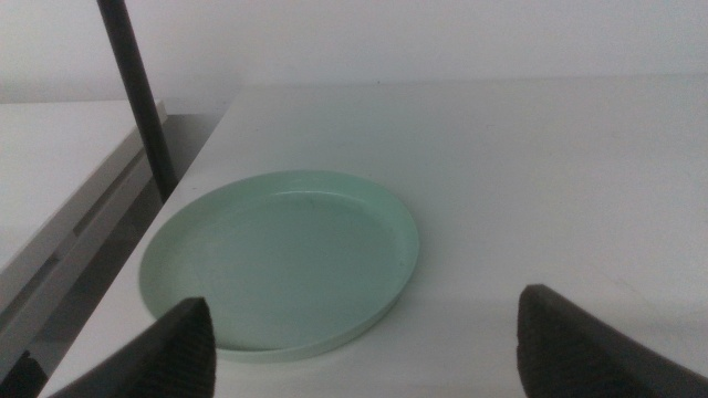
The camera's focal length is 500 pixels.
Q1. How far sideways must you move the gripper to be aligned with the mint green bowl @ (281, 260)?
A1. left 55 mm

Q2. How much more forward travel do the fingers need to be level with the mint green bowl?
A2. 215 mm

